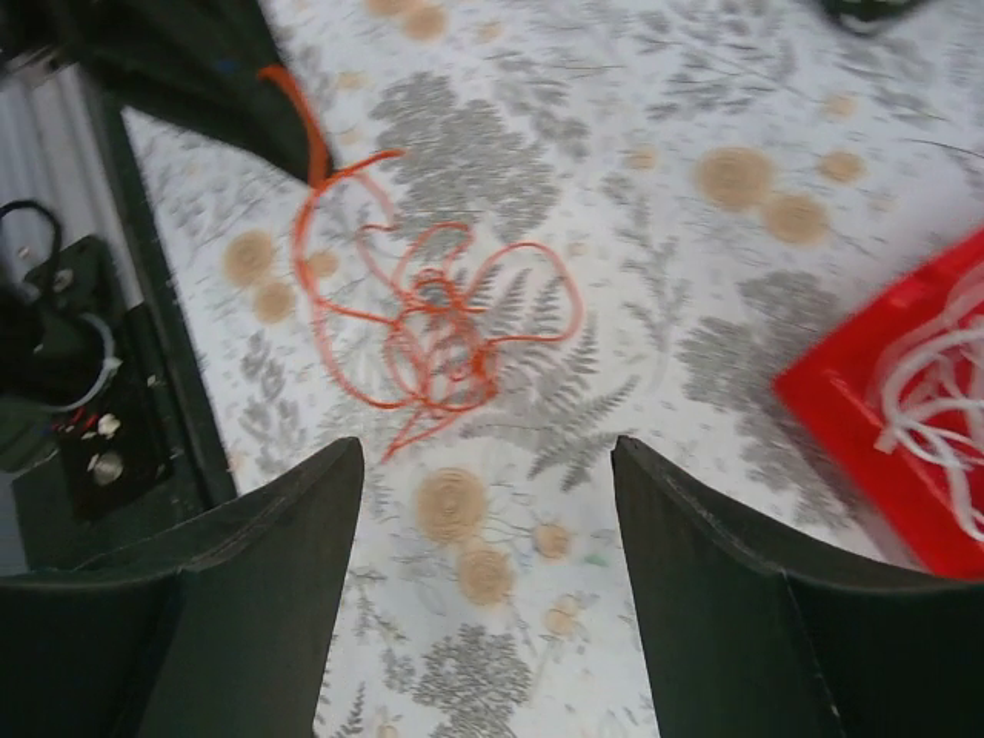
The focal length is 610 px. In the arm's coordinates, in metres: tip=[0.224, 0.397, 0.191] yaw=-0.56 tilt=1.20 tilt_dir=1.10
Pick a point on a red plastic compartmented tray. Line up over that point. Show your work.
Red plastic compartmented tray: pixel (824, 388)
Where the gripper would land: (566, 515)
Offset right in the image ≈ 0.116 m
Offset up in the image ≈ 0.047 m
Image right, in the arm's axes = (cos(yaw), sin(yaw)) = (cos(-0.56), sin(-0.56)) = (0.847, -0.531)
Image up, in the arm's axes = (-sin(yaw), cos(yaw)) = (0.531, 0.847)
Move = offset right × image right + offset up × image up = 0.116 × (0.847, -0.531) + 0.047 × (0.531, 0.847) = (0.123, -0.022) m
Target = tip + move = (0.224, 0.397) + (0.123, -0.022) = (0.347, 0.375) m
Distance to move = √(0.123² + (-0.022)²) = 0.125 m
Already lined up (within 0.02 m)? 0.125 ≥ 0.02, so no
